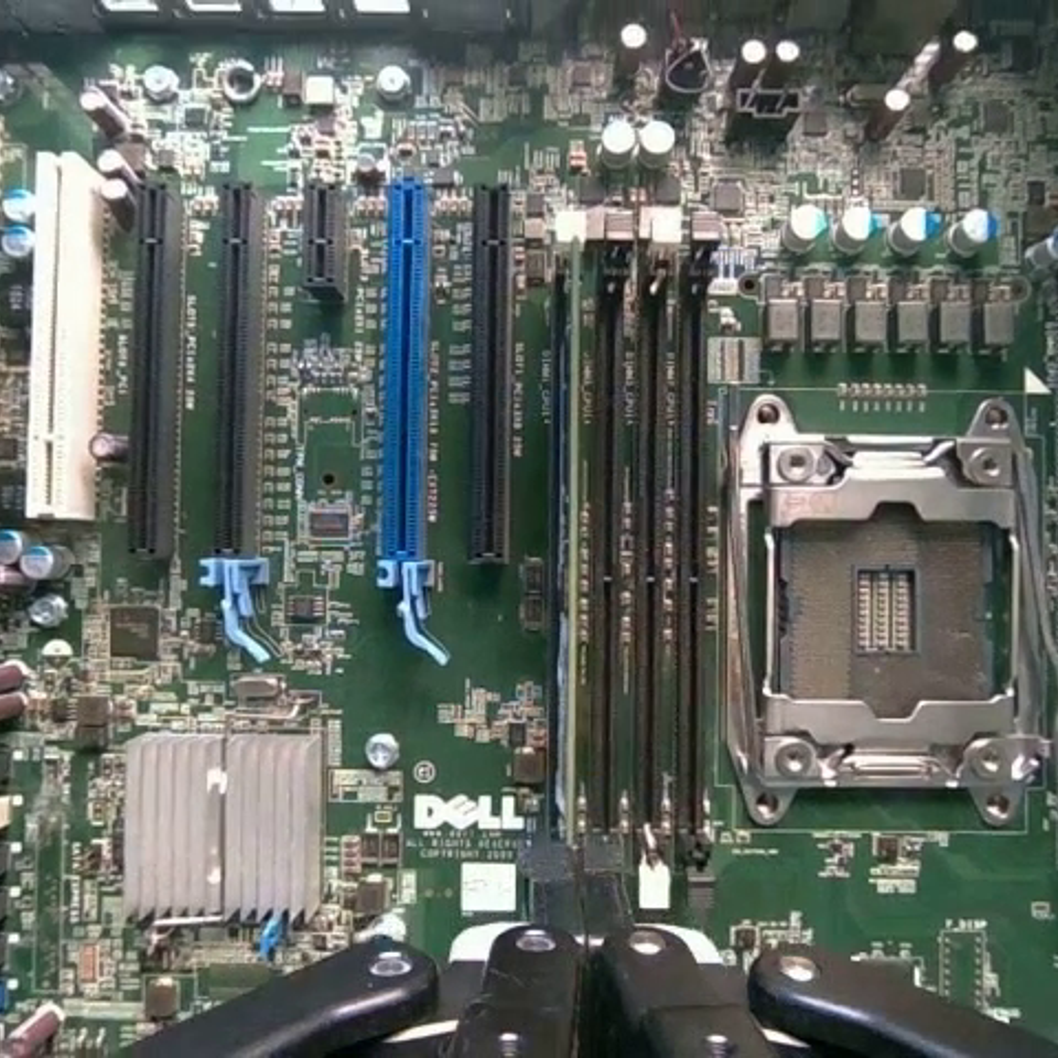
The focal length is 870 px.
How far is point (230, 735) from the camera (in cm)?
21.1
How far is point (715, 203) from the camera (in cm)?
21.4
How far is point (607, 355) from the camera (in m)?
0.21
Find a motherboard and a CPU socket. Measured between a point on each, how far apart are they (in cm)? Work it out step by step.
Motherboard: at (609, 463), depth ≈ 21.1 cm
CPU socket: at (882, 666), depth ≈ 20.8 cm
Difference across the image ≈ 8.2 cm
Depth difference = 21.1 - 20.8 = 0.3 cm
Total distance = sqrt(difference across the image^2 + depth difference^2) = sqrt(8.2^2 + 0.3^2) = 8.2 cm
